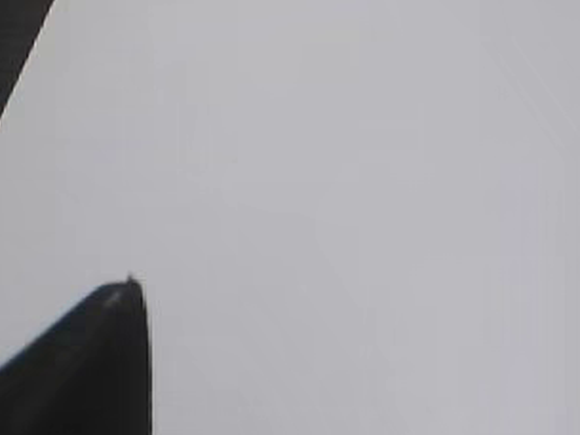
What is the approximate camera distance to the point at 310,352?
0.314m

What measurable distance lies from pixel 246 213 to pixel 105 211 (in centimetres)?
5.5

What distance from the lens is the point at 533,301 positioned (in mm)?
307

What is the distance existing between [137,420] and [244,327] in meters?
0.205

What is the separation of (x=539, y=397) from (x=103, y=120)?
20.2 cm

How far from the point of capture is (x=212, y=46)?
1.293 feet

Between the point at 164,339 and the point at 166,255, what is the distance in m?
0.032

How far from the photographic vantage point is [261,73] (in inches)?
15.01

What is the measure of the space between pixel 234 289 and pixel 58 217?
79 mm

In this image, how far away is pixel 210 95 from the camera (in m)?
0.380

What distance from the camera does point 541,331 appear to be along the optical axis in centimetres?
30.1

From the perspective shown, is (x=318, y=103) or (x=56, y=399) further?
(x=318, y=103)

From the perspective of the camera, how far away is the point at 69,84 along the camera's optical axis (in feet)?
1.310

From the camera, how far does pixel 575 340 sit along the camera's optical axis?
0.297 m

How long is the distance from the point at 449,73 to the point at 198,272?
12.4cm

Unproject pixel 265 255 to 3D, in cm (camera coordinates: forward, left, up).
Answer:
(33.7, 0.9, -1.3)

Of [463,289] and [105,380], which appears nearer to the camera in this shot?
[105,380]

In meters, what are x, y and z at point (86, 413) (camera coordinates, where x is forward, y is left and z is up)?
(0.101, 0.020, -0.020)

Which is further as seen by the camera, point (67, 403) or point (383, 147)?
point (383, 147)

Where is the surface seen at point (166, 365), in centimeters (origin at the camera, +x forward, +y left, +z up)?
(32.4, 4.1, -4.9)

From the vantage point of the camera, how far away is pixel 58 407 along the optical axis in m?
0.093
